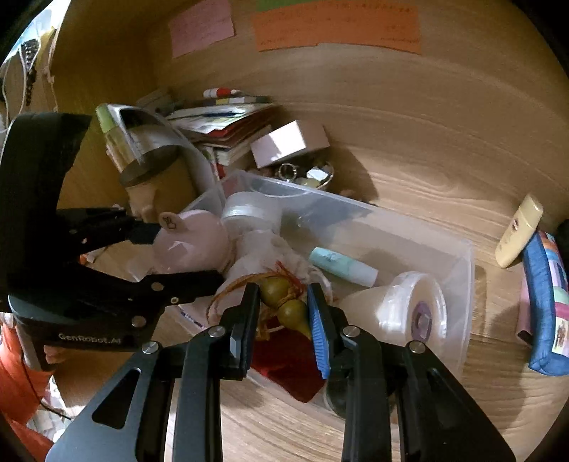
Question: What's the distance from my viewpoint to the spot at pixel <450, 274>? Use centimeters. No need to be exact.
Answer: 15 cm.

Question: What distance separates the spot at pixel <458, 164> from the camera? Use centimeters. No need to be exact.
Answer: 19 cm.

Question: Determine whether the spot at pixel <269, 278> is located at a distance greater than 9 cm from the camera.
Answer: Yep.

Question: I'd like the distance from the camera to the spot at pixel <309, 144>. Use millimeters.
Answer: 221 mm.

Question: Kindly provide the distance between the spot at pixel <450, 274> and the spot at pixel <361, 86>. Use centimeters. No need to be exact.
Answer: 22 cm.

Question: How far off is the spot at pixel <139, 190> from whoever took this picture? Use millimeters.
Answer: 214 mm.

